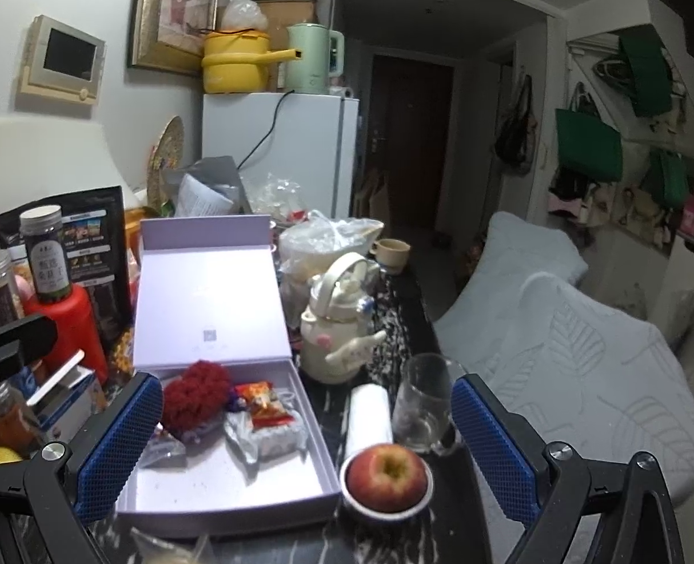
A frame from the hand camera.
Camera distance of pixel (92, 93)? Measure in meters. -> That's 0.52 meters.
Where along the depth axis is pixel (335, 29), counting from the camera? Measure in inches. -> It's 60 inches away.
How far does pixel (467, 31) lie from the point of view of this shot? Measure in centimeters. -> The depth is 216 centimeters.
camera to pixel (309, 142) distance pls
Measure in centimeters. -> Around 105 centimeters.
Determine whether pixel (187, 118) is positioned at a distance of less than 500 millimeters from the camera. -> no
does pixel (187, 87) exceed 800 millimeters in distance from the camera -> yes
